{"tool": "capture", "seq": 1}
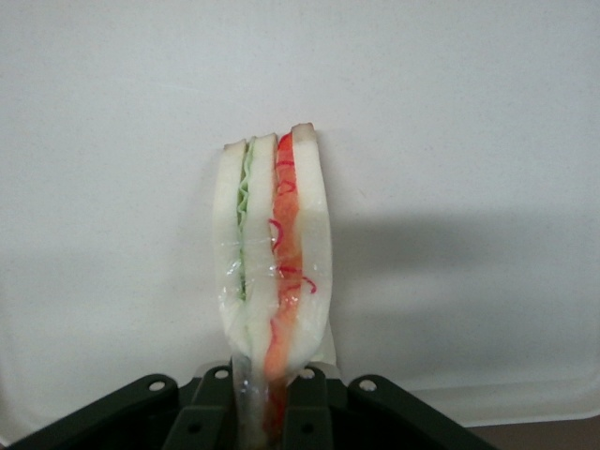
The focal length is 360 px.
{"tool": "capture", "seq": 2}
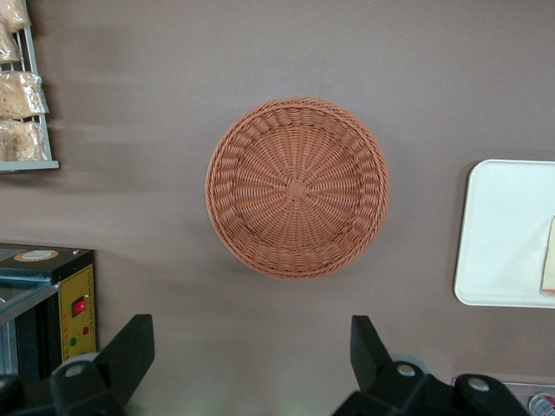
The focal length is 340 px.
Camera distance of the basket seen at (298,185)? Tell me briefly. Its depth is about 57.6 centimetres.
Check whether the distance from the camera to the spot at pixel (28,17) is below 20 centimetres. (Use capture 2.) No
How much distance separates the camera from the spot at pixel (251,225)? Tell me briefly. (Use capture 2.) I'd estimate 59.2 centimetres.
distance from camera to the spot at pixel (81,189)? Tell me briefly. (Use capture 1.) The camera is 19.8 centimetres from the spot at pixel (81,189).
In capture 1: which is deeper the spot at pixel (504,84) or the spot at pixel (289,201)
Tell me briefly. The spot at pixel (504,84) is deeper.
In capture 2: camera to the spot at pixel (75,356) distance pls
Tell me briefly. Close to 58.1 centimetres.
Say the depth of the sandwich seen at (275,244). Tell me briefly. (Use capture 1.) About 13.8 centimetres.
